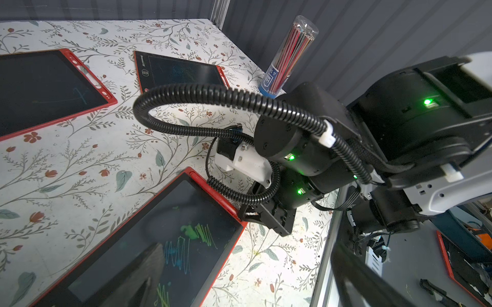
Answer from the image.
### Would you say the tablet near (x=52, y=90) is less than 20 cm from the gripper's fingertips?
no

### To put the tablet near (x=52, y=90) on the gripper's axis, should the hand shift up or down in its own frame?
up

